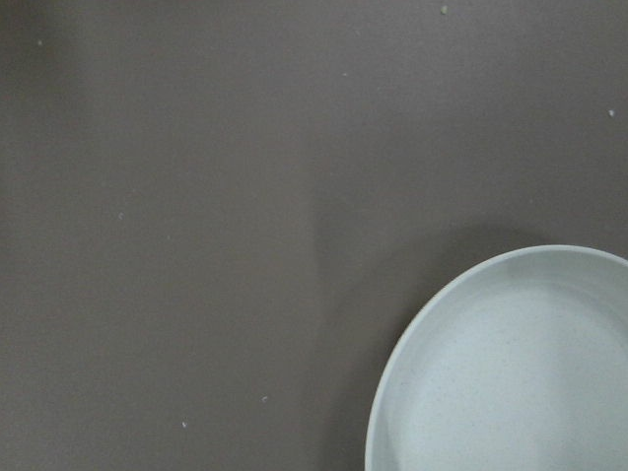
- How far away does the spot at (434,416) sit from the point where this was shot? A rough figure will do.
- About 217 mm
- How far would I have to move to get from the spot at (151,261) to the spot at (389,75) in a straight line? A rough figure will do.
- About 147 mm
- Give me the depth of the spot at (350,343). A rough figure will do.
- About 221 mm
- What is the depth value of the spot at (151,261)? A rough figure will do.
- About 208 mm
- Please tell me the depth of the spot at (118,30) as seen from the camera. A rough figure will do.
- About 211 mm
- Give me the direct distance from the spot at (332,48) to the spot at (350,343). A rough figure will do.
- About 144 mm
